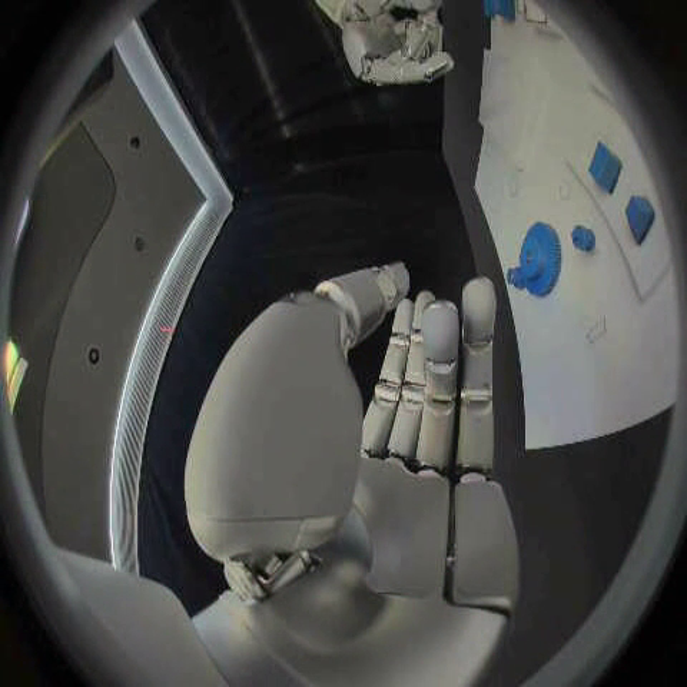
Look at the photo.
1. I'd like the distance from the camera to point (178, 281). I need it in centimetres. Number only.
98.5
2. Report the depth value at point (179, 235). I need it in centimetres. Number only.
99.8
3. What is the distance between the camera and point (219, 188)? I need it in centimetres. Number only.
117.3
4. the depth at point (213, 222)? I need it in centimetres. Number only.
117.1
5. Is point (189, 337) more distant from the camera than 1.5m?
no
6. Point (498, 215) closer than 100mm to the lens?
no
